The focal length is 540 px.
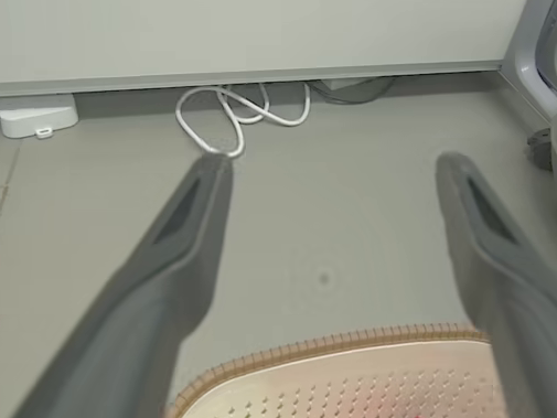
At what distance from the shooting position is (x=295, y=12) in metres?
0.68

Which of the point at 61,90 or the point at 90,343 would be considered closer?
the point at 90,343

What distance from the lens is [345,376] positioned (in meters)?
0.42

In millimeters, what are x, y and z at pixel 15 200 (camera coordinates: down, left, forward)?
(-13, 303, 672)

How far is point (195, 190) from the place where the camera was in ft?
0.33

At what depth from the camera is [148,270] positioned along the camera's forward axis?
0.273 feet

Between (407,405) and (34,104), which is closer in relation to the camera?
(407,405)

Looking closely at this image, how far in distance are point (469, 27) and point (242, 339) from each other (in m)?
0.54

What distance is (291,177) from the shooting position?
0.72m

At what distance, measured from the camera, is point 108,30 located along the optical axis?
661mm

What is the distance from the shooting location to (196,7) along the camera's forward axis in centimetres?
65.6

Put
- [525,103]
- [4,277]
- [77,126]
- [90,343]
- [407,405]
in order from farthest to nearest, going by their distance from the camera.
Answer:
[525,103], [77,126], [4,277], [407,405], [90,343]

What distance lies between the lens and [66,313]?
0.58 meters

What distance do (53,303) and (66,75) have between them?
28.9 centimetres

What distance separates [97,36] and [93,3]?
0.149 feet

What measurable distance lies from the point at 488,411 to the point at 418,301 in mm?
177

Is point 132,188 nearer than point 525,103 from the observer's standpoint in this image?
Yes

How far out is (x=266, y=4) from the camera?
669 millimetres

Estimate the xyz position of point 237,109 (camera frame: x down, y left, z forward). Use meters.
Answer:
(-0.148, 0.060, 0.802)

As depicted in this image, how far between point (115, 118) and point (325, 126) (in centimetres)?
29.7

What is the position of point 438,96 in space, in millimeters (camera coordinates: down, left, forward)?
(-187, -267, 862)

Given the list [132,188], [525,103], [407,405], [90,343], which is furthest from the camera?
[525,103]

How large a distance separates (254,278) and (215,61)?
0.30m
